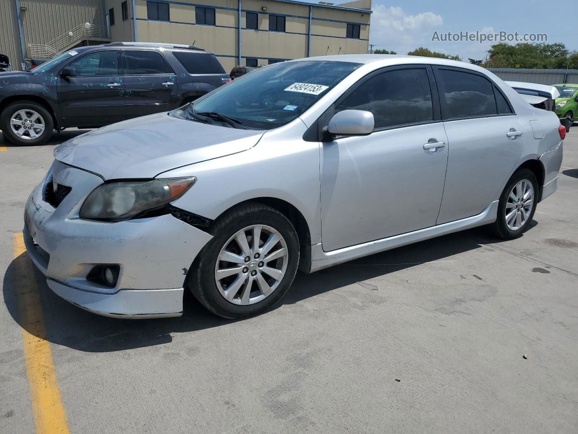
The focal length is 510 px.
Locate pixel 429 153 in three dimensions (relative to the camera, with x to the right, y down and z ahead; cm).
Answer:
(111, -50, 399)

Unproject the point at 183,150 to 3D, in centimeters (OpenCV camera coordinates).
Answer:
(-64, -40, 305)

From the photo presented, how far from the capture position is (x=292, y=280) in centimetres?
350

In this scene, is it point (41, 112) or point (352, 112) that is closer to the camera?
point (352, 112)

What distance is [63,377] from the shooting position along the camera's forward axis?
2664mm

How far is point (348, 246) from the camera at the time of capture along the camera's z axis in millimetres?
3723

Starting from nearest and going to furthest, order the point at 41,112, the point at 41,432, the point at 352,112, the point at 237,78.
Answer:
the point at 41,432, the point at 352,112, the point at 237,78, the point at 41,112

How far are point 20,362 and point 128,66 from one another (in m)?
8.00

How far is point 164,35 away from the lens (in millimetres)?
39188

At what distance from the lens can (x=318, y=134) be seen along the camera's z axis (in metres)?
3.43

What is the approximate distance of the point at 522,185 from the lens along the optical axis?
16.4ft

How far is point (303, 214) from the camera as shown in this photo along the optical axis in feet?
11.1

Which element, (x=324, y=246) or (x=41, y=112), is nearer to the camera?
(x=324, y=246)

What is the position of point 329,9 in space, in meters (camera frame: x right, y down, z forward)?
(3.75, -19.04, 46.50)

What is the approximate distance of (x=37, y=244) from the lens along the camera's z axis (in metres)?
3.33

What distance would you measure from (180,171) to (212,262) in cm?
57

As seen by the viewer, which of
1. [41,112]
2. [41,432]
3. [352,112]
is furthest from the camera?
[41,112]

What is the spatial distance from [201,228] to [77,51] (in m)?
7.94

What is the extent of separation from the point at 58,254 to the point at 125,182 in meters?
0.57

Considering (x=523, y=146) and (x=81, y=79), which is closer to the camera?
(x=523, y=146)

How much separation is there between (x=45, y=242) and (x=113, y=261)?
0.51 metres

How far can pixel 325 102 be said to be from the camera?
11.5 ft

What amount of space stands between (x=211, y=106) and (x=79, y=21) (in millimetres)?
43210
